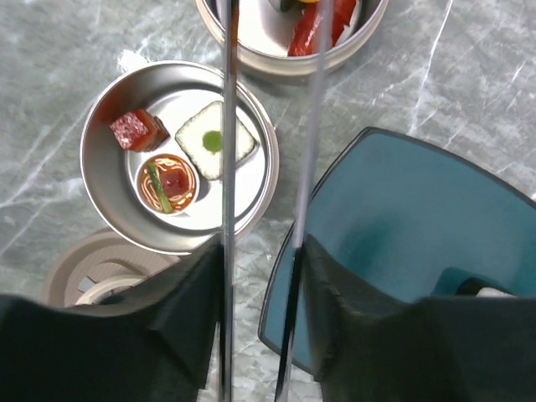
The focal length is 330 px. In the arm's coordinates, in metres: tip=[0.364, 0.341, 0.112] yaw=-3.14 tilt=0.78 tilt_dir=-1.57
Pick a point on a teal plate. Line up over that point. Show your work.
Teal plate: at (410, 215)
Going straight down, the gripper lands at: (268, 211)
Error right in the image ≈ 0.101 m
Error up in the image ≈ -0.001 m
Image right, in the arm's axes = (cos(yaw), sin(yaw)) = (cos(-3.14), sin(-3.14)) = (-1.000, -0.002)
Image up, in the arm's axes = (-sin(yaw), cos(yaw)) = (0.002, -1.000)
Move = error right × image right + error up × image up = 0.101 × (-1.000, -0.002) + (-0.001) × (0.002, -1.000) = (-0.101, 0.001) m
New position = tip + move = (0.364, 0.341) + (-0.101, 0.001) = (0.263, 0.342) m
Length of the move = √((-0.101)² + 0.001²) = 0.101 m
Lined up already (within 0.02 m)? 0.101 ≥ 0.02, so no
